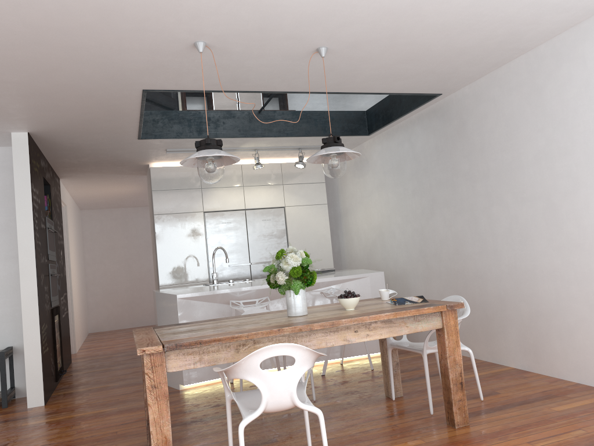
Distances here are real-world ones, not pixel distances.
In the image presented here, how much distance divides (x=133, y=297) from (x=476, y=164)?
26.8 feet

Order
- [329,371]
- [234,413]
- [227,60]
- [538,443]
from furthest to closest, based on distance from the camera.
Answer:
[329,371]
[234,413]
[227,60]
[538,443]

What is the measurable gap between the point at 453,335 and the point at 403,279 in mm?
2885

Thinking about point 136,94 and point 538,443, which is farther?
point 136,94

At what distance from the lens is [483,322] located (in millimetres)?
4687

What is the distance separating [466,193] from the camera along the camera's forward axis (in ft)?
15.7

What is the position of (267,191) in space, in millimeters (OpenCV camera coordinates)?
(-411, -435, 7073)

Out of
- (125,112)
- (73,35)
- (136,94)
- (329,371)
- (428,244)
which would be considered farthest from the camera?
(428,244)

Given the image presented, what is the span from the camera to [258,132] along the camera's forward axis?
5.83m

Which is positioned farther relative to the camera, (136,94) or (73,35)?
(136,94)

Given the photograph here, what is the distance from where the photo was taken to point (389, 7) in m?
3.02

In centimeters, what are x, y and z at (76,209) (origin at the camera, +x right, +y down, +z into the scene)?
(-415, -26, 969)

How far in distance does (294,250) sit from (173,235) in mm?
3680

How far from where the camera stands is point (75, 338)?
25.4 feet

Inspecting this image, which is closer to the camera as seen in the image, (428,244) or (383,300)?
(383,300)

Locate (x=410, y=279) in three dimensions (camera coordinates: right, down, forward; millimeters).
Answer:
(1291, 634, 5825)

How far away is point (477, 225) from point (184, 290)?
282cm

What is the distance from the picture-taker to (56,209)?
6503 mm

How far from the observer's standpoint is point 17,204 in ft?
15.5

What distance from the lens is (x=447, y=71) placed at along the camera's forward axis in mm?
4235

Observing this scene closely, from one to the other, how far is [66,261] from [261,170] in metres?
3.35

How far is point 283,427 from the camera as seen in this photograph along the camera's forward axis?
11.1 ft

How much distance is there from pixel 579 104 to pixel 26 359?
4954mm
